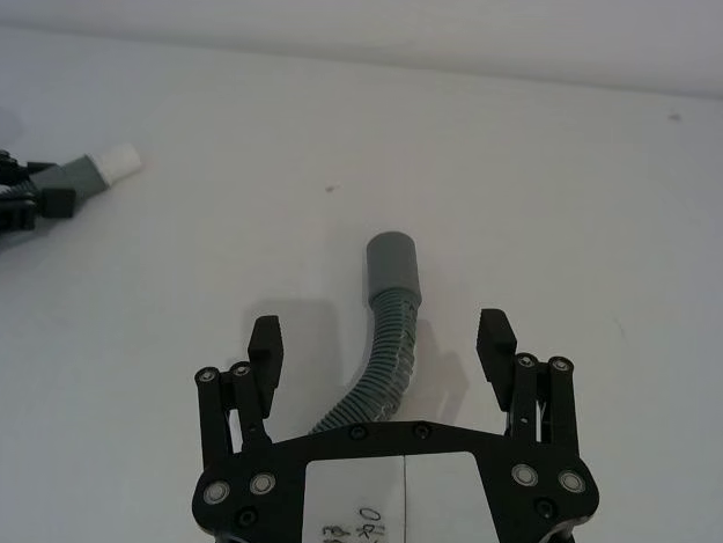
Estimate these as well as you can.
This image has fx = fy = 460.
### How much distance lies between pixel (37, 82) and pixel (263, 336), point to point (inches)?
around 15.2 in

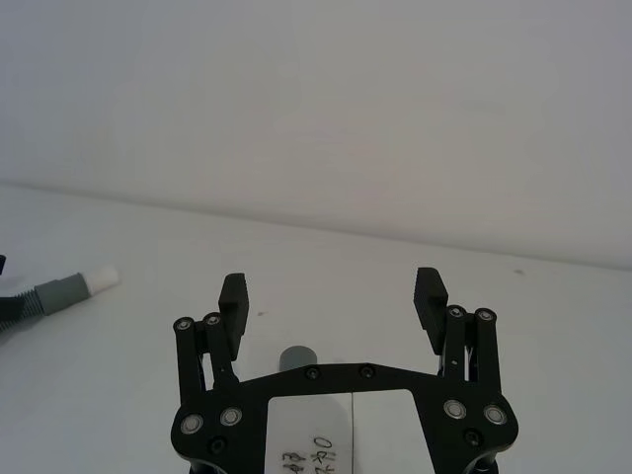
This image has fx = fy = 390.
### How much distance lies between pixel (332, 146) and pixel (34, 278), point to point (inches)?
around 13.6 in

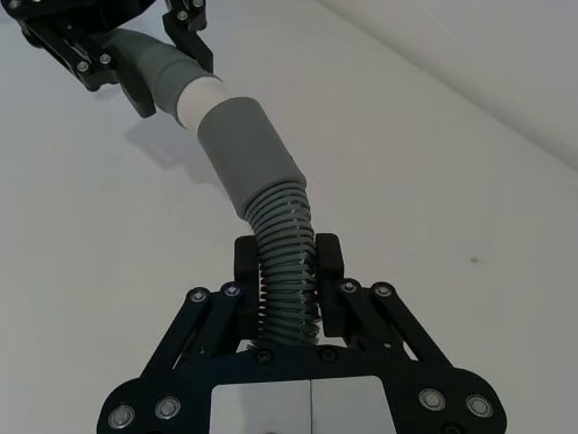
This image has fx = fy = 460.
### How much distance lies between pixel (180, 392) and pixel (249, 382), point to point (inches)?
around 0.7 in

